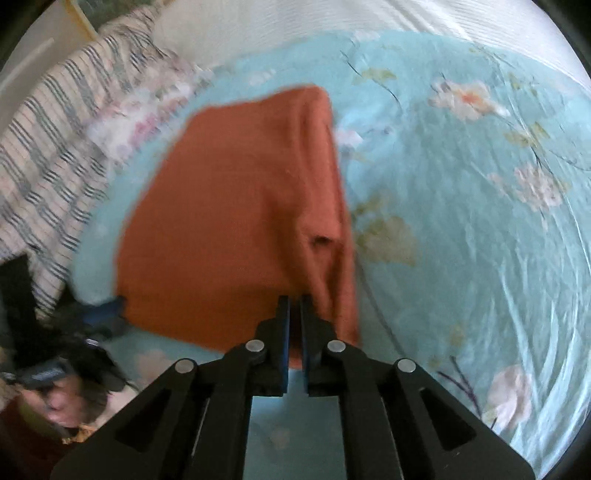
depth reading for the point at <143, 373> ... 0.140 metres.
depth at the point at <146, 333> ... 0.158 metres.
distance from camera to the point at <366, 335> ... 0.111 metres.
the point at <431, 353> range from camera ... 0.084 metres.
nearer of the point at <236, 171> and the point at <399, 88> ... The point at <236, 171>.
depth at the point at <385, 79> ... 0.235 metres.
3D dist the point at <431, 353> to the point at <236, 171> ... 0.180 metres.
